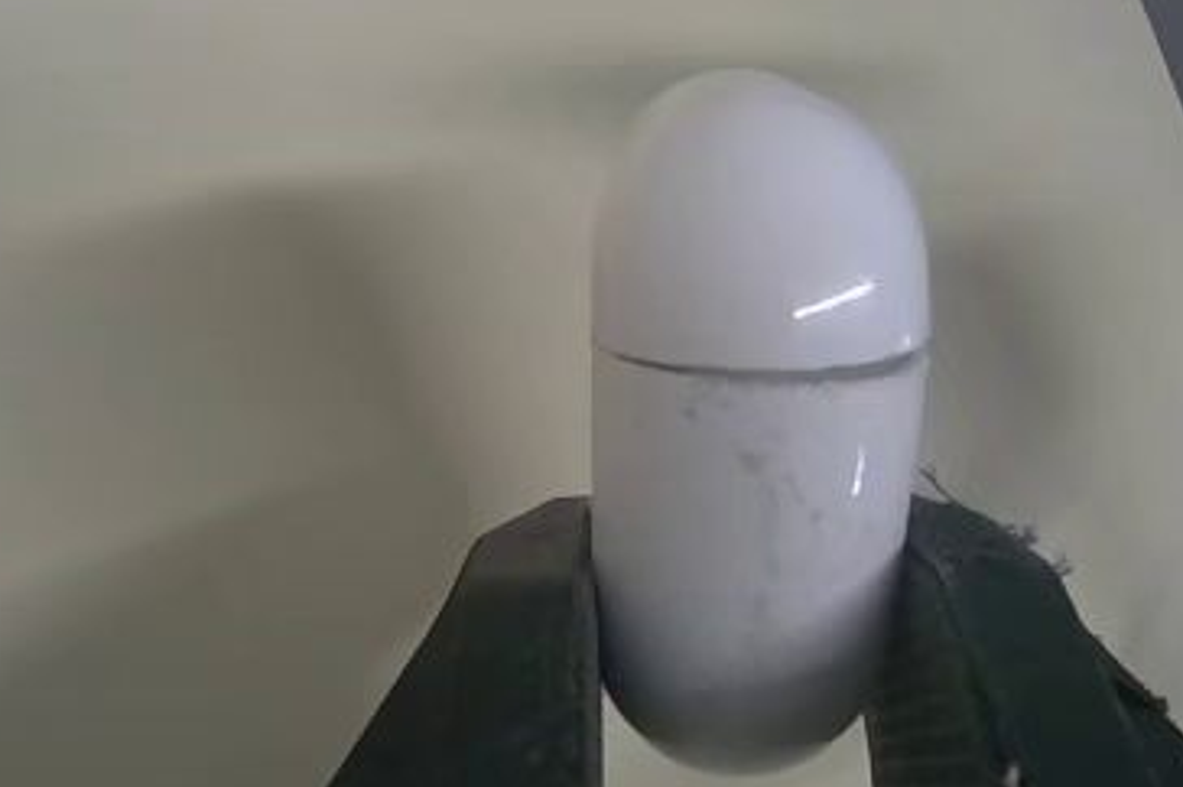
Operator: How long do you think the earbud case at (755, 414) is?
Robot: Approximately 44 mm
Operator: Am I right that the earbud case at (755, 414) is wider than 40 mm? Write 1 for yes and 0 for no.
Robot: 0
